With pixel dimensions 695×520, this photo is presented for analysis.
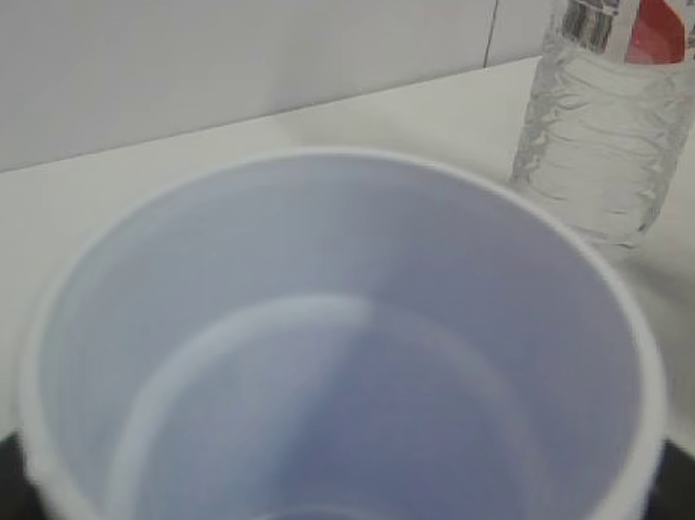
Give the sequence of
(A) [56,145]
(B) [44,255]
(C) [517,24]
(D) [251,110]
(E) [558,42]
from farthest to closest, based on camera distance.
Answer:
(C) [517,24] > (D) [251,110] > (A) [56,145] > (B) [44,255] > (E) [558,42]

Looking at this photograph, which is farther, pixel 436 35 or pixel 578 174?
pixel 436 35

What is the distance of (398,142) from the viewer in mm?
459

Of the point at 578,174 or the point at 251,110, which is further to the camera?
the point at 251,110

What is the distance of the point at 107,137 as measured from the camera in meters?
0.423

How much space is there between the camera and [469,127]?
18.95 inches

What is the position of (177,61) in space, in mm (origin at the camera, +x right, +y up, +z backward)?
(-99, 115, -420)

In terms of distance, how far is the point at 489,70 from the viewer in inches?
21.80

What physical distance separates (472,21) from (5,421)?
0.404m

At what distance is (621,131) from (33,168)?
12.00 inches

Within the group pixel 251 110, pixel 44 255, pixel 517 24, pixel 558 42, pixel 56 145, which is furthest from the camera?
pixel 517 24

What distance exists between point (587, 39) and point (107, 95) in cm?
26.0

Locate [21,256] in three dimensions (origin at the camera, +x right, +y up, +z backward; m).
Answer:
(-0.153, 0.001, -0.345)

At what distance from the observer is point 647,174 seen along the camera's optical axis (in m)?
0.301

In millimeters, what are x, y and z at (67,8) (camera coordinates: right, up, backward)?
(-144, 129, -370)

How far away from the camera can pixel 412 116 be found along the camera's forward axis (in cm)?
48.7

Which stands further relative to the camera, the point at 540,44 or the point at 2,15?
the point at 540,44

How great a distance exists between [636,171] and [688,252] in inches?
4.37

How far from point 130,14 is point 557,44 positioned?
228 millimetres

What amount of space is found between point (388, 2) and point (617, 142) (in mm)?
235

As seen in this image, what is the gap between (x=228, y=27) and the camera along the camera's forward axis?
1.395ft

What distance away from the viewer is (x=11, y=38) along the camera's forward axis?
1.193ft

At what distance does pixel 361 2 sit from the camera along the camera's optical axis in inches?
18.30
